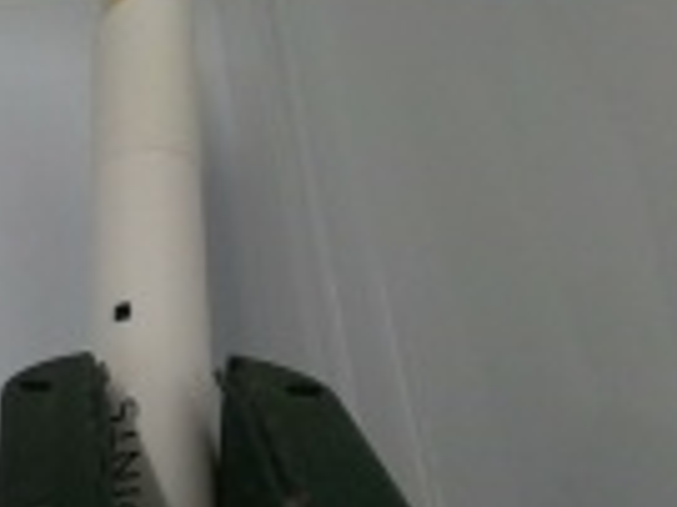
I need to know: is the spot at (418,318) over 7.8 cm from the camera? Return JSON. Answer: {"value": true}
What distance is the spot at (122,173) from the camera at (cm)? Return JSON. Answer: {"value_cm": 10.0}
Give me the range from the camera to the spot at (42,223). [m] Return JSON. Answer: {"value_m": 0.151}
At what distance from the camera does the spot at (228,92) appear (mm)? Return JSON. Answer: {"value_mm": 168}
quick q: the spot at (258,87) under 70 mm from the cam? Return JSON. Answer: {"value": false}
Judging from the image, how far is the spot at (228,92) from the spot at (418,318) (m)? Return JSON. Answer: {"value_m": 0.044}
